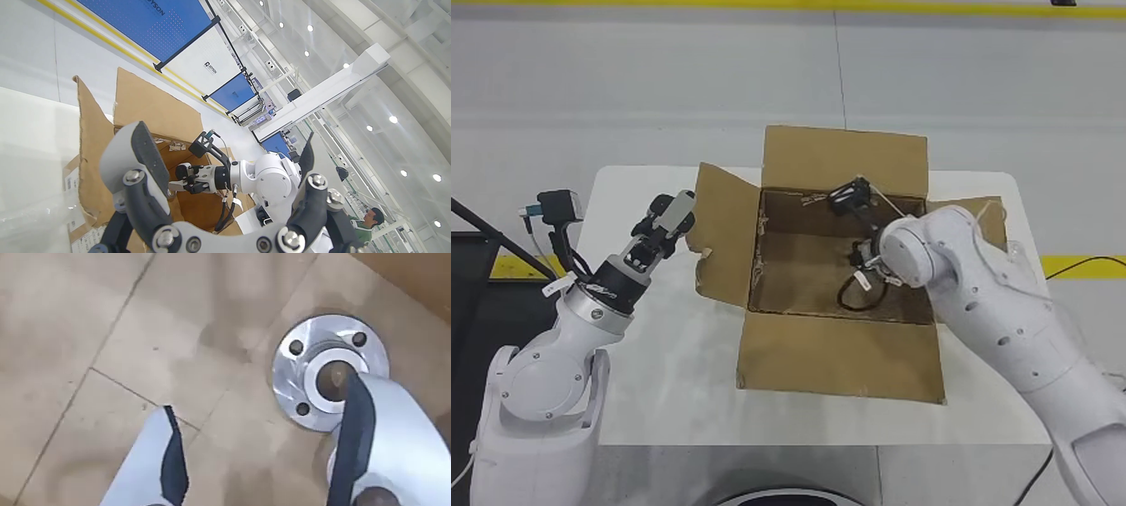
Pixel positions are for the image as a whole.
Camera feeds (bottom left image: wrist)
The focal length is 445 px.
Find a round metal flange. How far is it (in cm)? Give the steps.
Pixel: (306, 361)
Edges: (282, 410), (367, 325)
Apparent size = √((367 - 282)² + (410 - 325)²) = 120 px
Physical size ≈ 5.9 cm
Depth = focal length · physical size / apparent size = 445 · 5.9 / 120 = 21.9 cm
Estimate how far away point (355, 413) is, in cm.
10.7
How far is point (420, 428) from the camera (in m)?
0.093
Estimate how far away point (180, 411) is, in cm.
22.4
